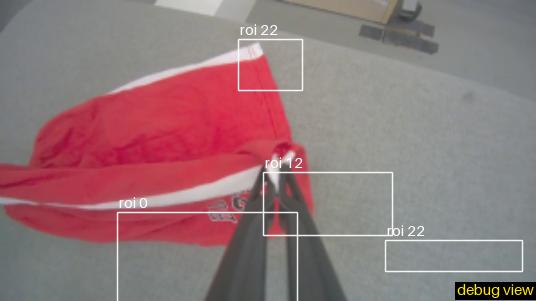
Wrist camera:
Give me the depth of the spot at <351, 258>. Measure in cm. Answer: 20
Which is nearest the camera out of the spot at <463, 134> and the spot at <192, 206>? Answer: spot at <192, 206>
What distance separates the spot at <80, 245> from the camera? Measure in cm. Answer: 23
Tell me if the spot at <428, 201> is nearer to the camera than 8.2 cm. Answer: no
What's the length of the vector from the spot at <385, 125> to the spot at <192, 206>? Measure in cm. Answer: 22
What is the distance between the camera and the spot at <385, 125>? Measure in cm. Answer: 23
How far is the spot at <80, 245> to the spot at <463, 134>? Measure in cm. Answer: 45
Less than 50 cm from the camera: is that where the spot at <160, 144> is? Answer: yes
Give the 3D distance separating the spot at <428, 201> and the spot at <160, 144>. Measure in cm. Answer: 29
